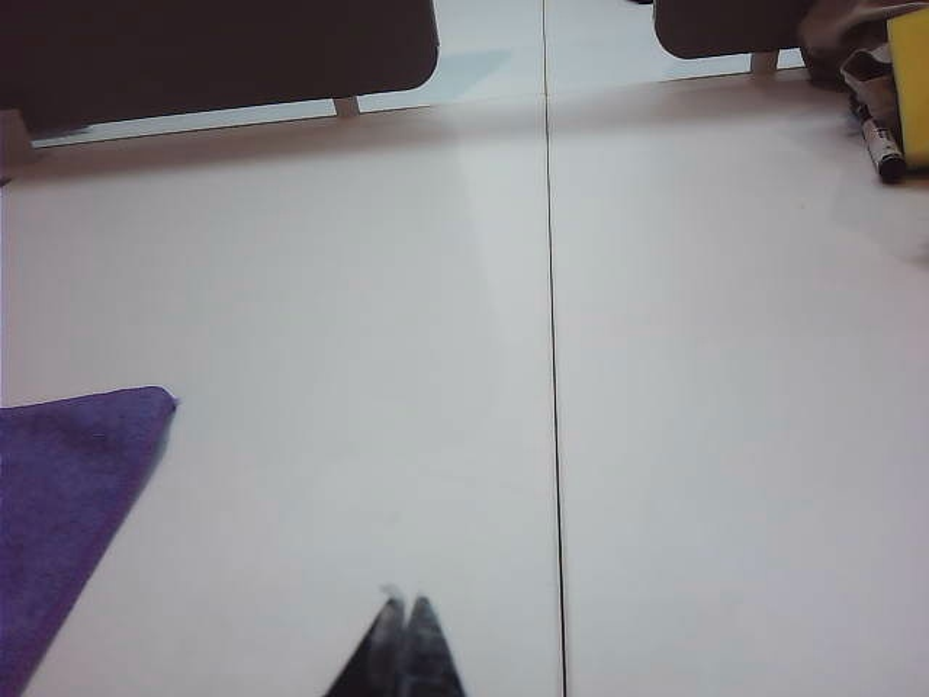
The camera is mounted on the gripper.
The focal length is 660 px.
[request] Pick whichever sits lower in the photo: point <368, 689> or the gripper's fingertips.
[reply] Point <368, 689>.
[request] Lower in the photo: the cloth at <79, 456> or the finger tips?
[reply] The finger tips.
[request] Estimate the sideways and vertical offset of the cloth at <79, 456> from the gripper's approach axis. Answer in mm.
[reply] Left by 177 mm, then down by 123 mm.
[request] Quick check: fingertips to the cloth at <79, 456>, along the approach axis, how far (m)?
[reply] 0.170 m.
